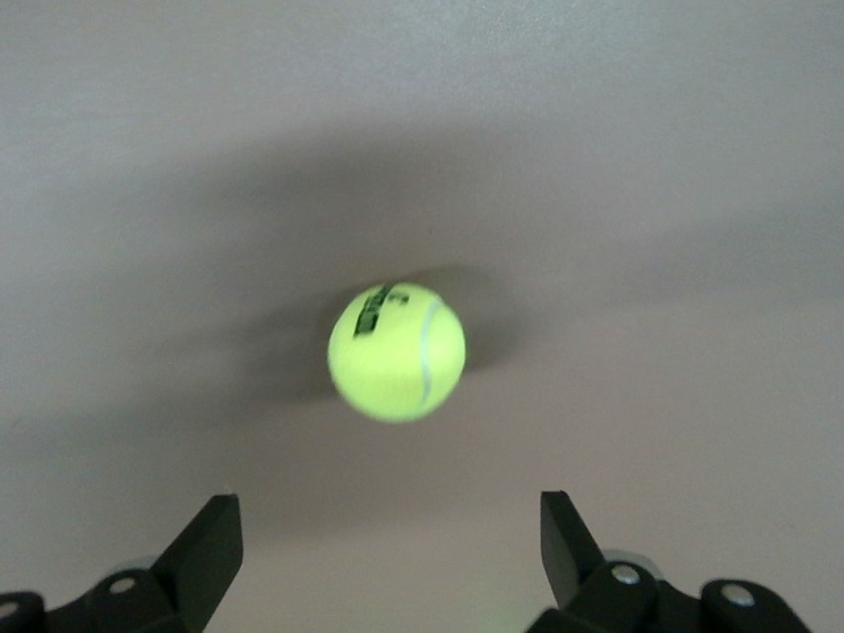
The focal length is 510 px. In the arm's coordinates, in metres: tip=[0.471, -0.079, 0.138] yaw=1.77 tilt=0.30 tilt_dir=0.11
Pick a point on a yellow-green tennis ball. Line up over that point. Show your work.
Yellow-green tennis ball: at (397, 346)
Spot straight below the gripper: (405, 371)
Offset right in the picture ~ -0.004 m
Offset up in the picture ~ 0.011 m
Picture right, in the arm's axes = (cos(yaw), sin(yaw)) = (cos(1.77), sin(1.77)) = (-0.198, 0.980)
Picture up, in the arm's axes = (-sin(yaw), cos(yaw)) = (-0.980, -0.198)
Move = offset right * picture right + offset up * picture up = -0.004 * (-0.198, 0.980) + 0.011 * (-0.980, -0.198) = (-0.010, -0.006) m
Target = tip + move = (0.471, -0.079) + (-0.010, -0.006) = (0.461, -0.085) m
Length of the move = sqrt((-0.010)**2 + (-0.006)**2) = 0.012 m
Lined up before the move (within 0.02 m)? 0.012 < 0.02, so yes
